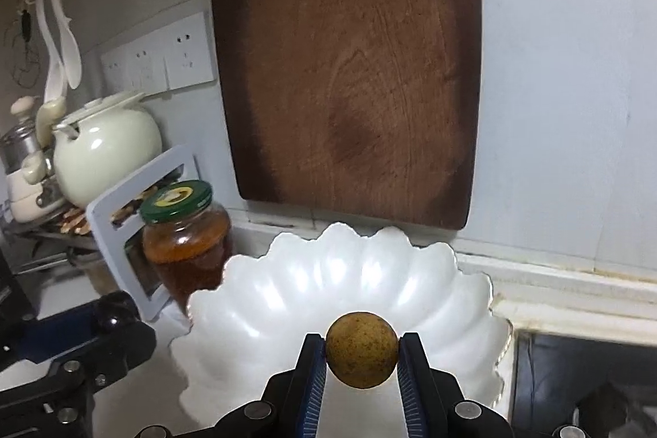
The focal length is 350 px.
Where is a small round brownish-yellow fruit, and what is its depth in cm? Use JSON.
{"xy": [362, 357], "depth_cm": 10.9}
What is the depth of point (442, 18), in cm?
23.4
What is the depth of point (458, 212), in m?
0.32
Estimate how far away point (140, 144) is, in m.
0.36
